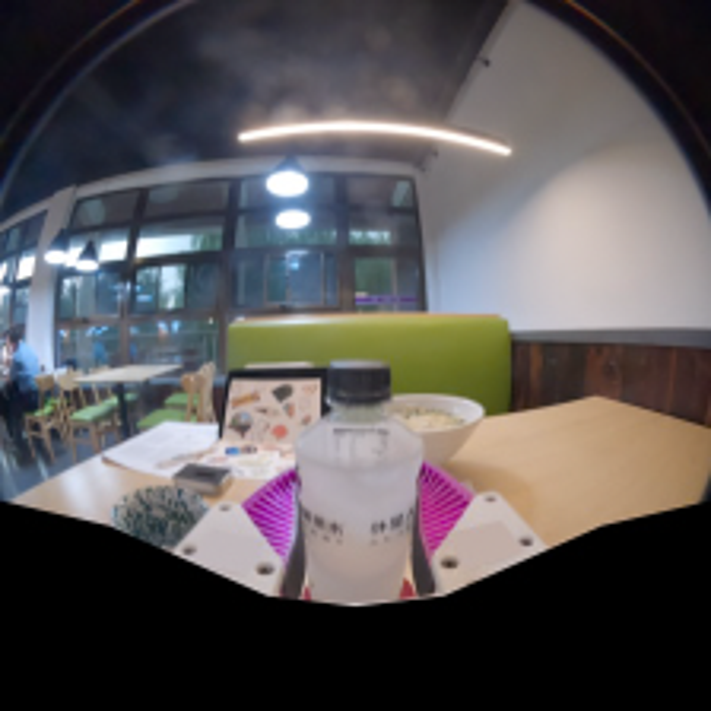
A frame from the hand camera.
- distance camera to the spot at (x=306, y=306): 2.95 m
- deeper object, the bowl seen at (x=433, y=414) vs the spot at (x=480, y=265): the spot at (x=480, y=265)
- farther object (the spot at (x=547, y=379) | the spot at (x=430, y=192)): the spot at (x=430, y=192)
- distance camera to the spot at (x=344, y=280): 2.97 m
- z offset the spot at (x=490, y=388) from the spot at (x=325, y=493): 1.07 m
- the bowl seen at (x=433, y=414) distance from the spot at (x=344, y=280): 2.70 m
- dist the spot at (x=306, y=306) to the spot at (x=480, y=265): 1.86 m
